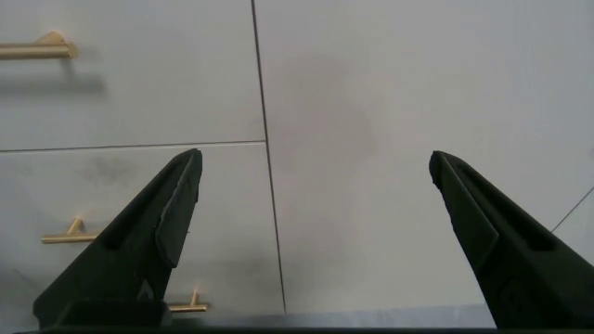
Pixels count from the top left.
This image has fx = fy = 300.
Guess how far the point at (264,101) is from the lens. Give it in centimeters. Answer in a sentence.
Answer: In camera coordinates, the point at (264,101) has a depth of 29 cm.
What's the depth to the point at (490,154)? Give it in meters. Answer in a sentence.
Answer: The point at (490,154) sits 0.36 m from the camera.
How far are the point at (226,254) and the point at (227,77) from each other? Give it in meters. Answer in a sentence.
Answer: Measured point to point, the point at (226,254) and the point at (227,77) are 0.32 m apart.
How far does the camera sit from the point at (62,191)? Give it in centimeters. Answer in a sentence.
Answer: The distance between the lens and the point at (62,191) is 36 cm.
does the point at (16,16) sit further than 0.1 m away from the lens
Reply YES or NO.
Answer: YES
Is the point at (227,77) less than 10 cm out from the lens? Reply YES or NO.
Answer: NO
